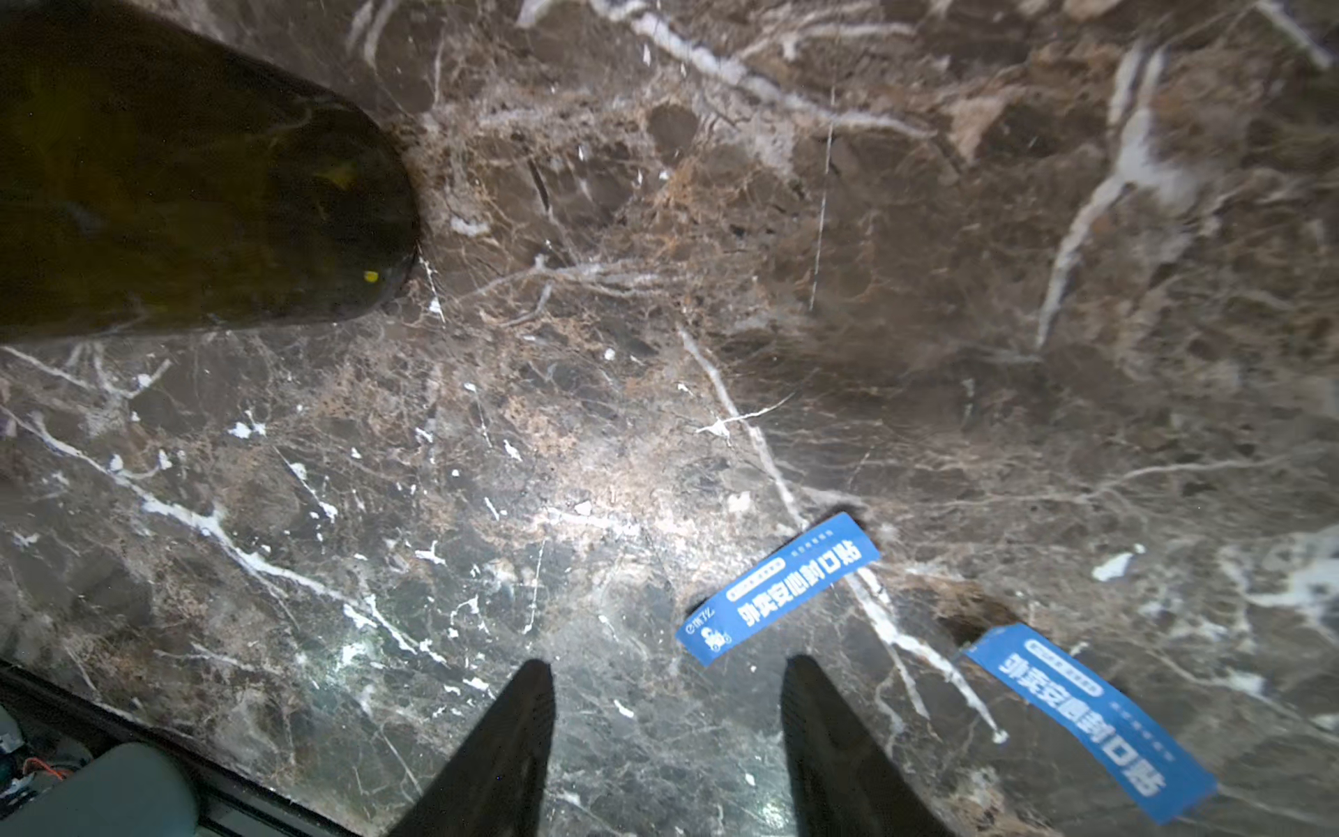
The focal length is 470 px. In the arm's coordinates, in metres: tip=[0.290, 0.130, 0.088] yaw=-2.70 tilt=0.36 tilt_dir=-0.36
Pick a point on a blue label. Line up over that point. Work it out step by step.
Blue label: pixel (1127, 742)
Where the gripper would land: (725, 518)
Offset right in the image ≈ 0.127 m
Offset up in the image ≈ -0.052 m
Image right, in the arm's axes = (cos(yaw), sin(yaw)) = (cos(-2.70), sin(-2.70)) = (-0.904, -0.427)
Image up, in the arm's axes = (-sin(yaw), cos(yaw)) = (0.427, -0.904)
Move = offset right × image right + offset up × image up = 0.127 × (-0.904, -0.427) + (-0.052) × (0.427, -0.904) = (-0.137, -0.007) m
Target = tip + move = (0.290, 0.130) + (-0.137, -0.007) = (0.153, 0.123) m
Length of the move = √((-0.137)² + (-0.007)²) = 0.137 m
Lined up before moving (within 0.02 m)? 0.137 ≥ 0.02, so no
